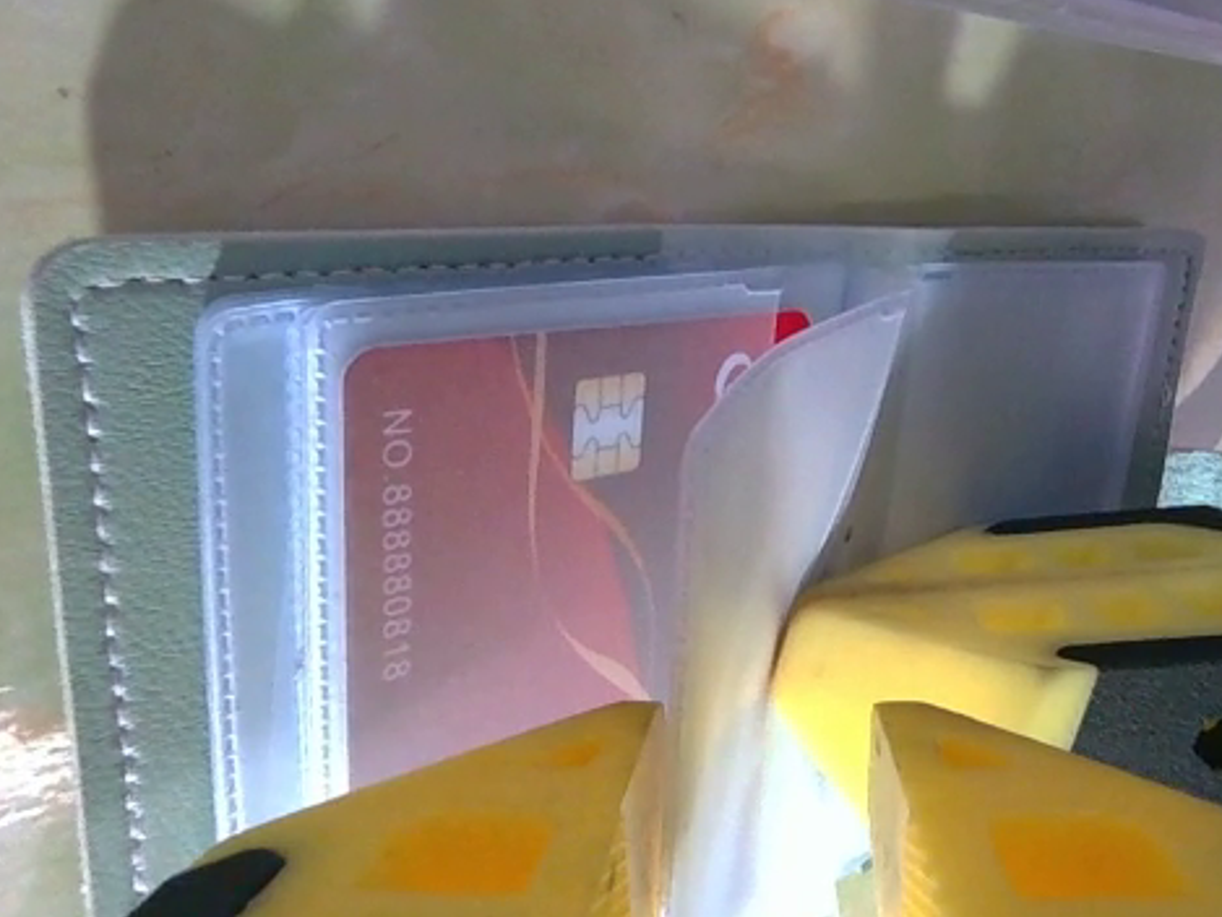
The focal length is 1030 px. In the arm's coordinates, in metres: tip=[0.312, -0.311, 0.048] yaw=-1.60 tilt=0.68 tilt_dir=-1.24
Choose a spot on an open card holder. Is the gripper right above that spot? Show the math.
Open card holder: pixel (118, 527)
Going straight down, the gripper lands at: (635, 584)
Error right in the picture ~ -0.047 m
Error up in the picture ~ 0.020 m
Picture right, in the arm's axes = (cos(yaw), sin(yaw)) = (cos(-1.60), sin(-1.60)) = (-0.029, -1.000)
Picture up, in the arm's axes = (-sin(yaw), cos(yaw)) = (1.000, -0.029)
Move = error right * picture right + error up * picture up = -0.047 * (-0.029, -1.000) + 0.020 * (1.000, -0.029) = (0.021, 0.046) m
Target = tip + move = (0.312, -0.311) + (0.021, 0.046) = (0.333, -0.265) m
Length of the move = sqrt(0.021**2 + 0.046**2) = 0.051 m
Lined up (within 0.02 m)? 0.051 >= 0.02, so no
